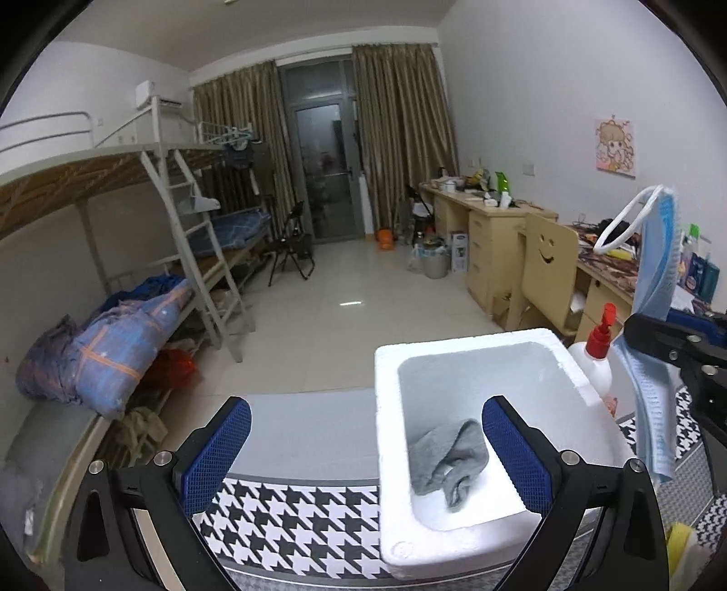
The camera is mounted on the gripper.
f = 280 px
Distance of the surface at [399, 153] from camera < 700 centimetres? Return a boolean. True
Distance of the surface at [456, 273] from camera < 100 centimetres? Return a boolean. False
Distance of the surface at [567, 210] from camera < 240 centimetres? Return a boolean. True
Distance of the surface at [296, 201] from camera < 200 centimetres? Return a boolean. False
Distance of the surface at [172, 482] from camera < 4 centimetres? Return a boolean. False
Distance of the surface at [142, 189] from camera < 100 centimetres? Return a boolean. False
